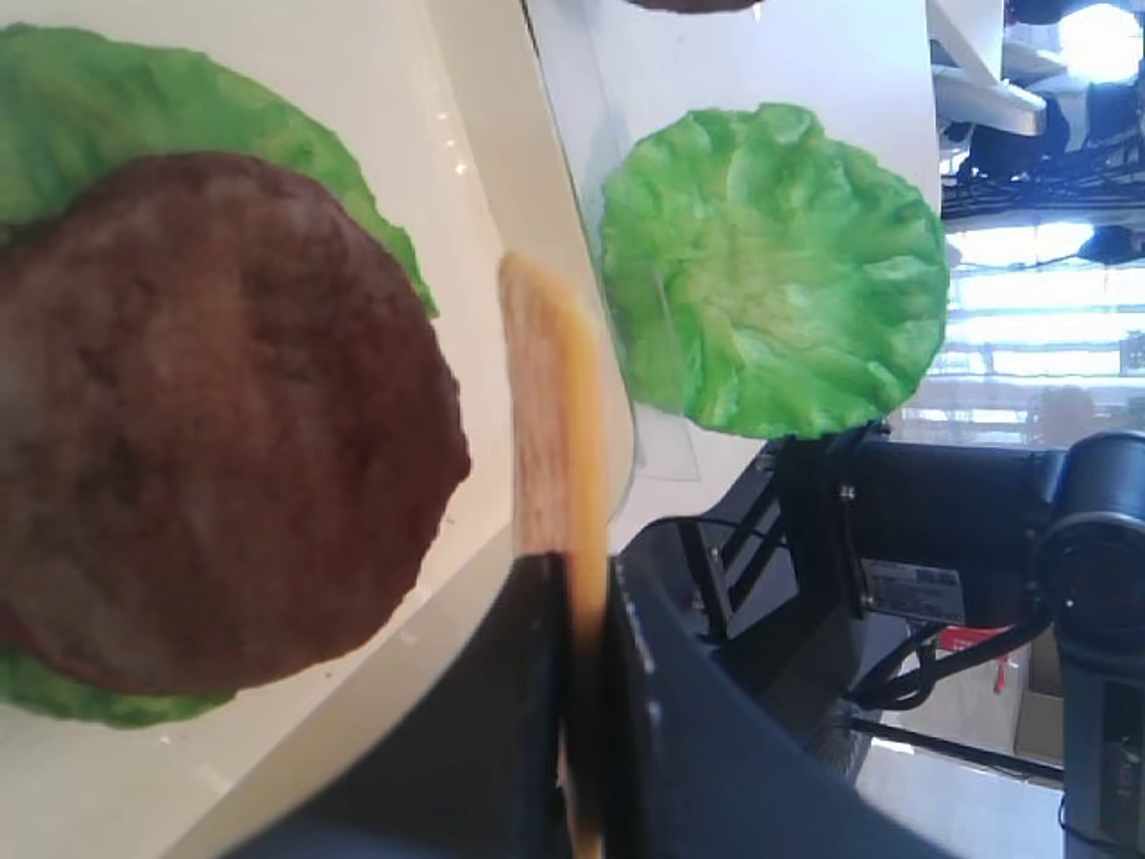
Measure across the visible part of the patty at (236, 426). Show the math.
True size ≈ 9.1 cm
Opposite edges: (236, 154), (236, 693)
Size in pixels = 693 - 154 = 539 px
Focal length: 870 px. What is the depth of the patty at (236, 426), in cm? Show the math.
Depth = focal length * true size / size in pixels = 870 * 9.1 / 539 = 14.7 cm
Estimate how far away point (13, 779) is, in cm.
16.0
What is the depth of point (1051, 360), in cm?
345.4
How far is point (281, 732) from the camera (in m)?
0.205
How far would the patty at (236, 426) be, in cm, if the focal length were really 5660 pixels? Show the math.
Depth = focal length * true size / size in pixels = 5660 * 9.1 / 539 = 95.6 cm
